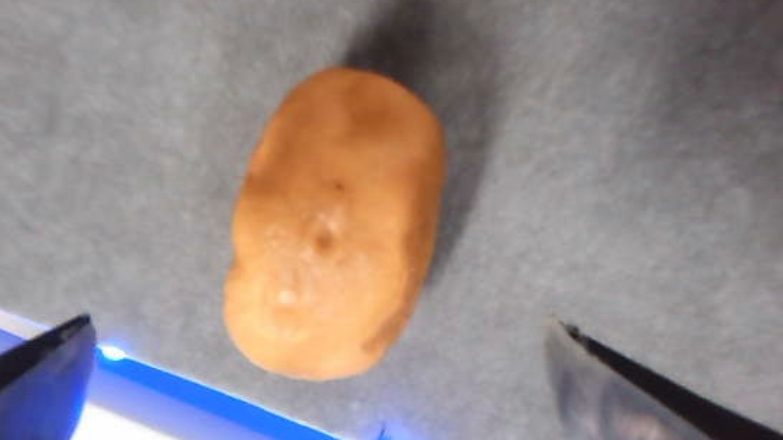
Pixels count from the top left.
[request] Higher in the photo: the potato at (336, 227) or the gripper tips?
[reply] the potato at (336, 227)
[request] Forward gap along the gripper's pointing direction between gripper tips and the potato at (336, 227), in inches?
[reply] ~1.7 in
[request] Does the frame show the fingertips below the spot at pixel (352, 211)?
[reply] yes
